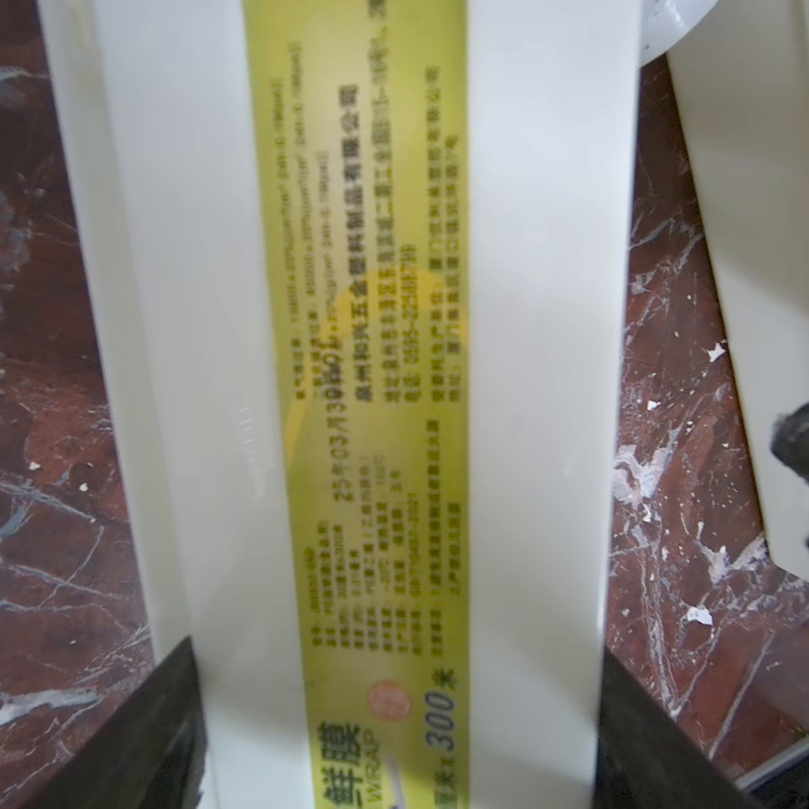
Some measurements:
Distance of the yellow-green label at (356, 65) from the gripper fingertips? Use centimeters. 9.9
